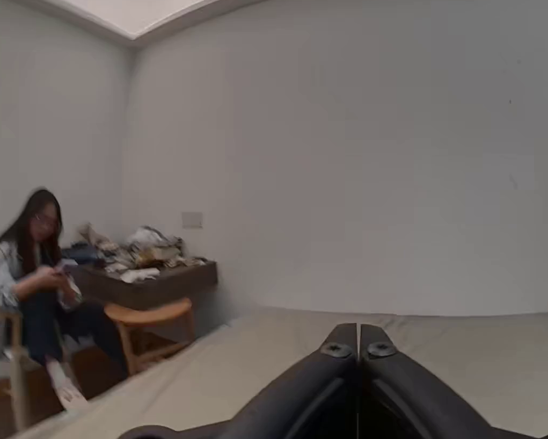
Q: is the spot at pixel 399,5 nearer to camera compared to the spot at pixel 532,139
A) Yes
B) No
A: B) No
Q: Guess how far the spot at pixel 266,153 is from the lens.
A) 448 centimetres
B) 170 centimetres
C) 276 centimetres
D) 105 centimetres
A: B) 170 centimetres
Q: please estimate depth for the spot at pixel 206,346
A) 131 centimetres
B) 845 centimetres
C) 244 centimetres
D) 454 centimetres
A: A) 131 centimetres
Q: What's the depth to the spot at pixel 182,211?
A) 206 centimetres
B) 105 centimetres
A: A) 206 centimetres
